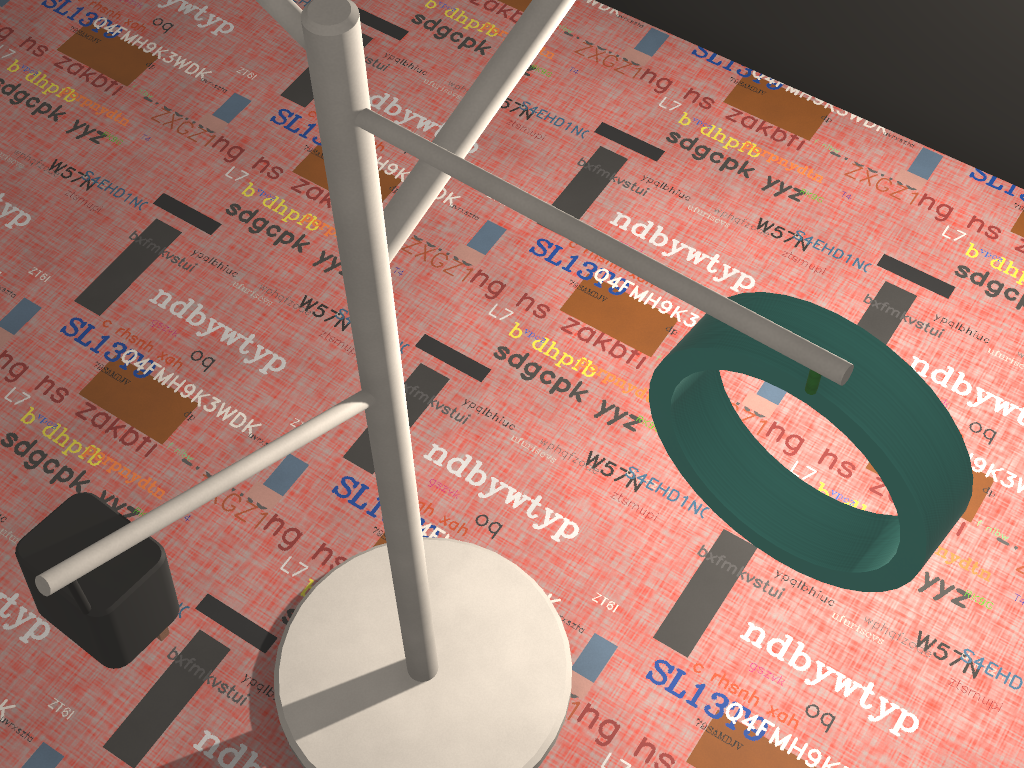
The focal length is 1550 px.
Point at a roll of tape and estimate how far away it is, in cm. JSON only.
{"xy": [858, 407], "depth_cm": 39.3}
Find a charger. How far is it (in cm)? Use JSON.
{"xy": [110, 589], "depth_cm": 49.1}
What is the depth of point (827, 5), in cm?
96.5
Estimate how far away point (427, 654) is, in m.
0.762
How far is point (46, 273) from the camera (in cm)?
95.3
